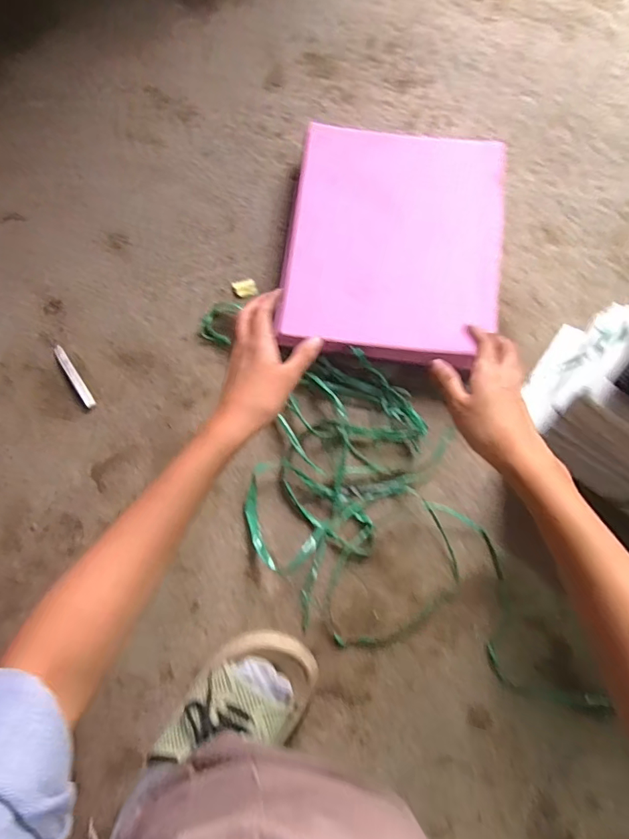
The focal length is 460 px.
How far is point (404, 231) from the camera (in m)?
0.535
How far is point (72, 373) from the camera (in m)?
0.551
